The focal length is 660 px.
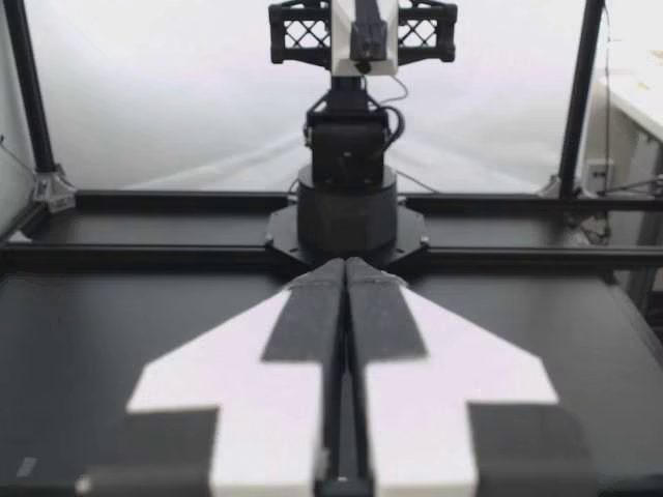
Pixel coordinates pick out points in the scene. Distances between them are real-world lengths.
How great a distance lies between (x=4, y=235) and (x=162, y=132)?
0.306 m

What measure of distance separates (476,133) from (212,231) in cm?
43.9

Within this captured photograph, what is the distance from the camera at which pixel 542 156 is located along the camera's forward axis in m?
1.015

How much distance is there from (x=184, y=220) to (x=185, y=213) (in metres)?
0.020

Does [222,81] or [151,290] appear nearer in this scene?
[151,290]

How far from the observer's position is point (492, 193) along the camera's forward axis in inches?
38.37

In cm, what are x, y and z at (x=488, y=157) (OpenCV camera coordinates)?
(21.5, -13.8, 104.6)

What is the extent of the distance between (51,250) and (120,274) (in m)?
0.098

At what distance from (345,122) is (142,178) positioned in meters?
0.472

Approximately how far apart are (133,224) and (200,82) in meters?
0.263

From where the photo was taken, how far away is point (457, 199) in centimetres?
94.7

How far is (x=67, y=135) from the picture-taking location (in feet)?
3.400

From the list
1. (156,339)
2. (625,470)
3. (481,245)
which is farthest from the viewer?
(481,245)

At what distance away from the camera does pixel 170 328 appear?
26.44 inches

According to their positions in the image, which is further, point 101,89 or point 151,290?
point 101,89

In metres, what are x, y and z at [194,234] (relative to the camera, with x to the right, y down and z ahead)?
(-0.207, -0.014, 0.869)

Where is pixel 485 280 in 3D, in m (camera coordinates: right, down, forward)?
(0.154, 0.041, 0.764)

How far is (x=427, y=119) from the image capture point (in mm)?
1050

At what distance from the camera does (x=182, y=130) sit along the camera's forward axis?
1.054 metres

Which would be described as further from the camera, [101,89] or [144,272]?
[101,89]

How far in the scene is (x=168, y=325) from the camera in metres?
0.675

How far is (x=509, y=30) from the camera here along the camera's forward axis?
3.120 ft

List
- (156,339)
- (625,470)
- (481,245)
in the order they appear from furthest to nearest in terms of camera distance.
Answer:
(481,245)
(156,339)
(625,470)
